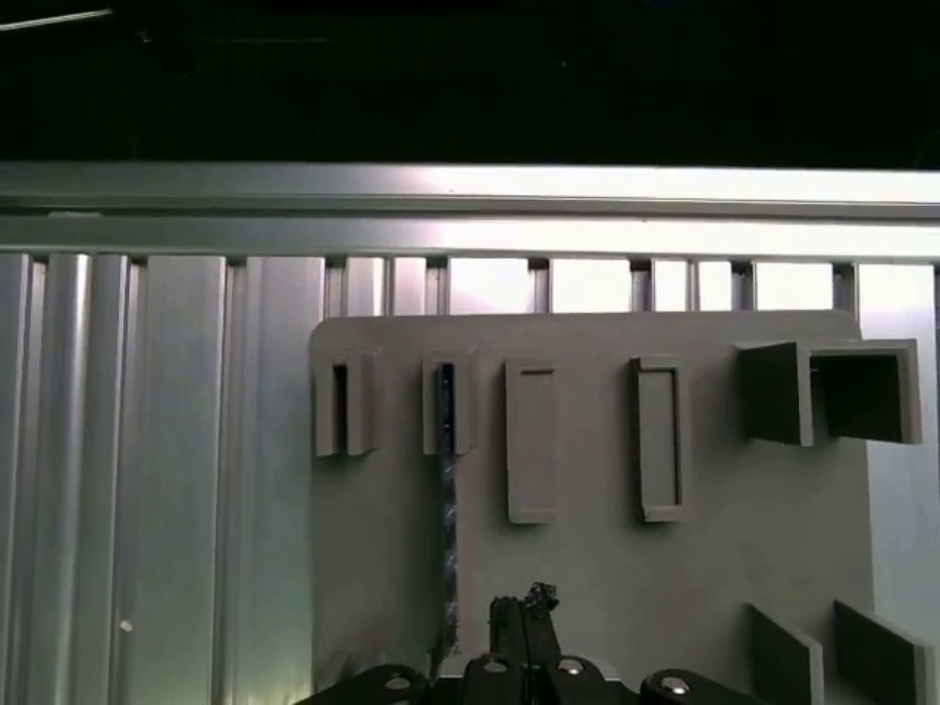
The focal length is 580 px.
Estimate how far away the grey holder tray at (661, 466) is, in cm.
21.7
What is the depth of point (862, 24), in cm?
98.3
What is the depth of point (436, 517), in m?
0.216
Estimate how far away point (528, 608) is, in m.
0.150
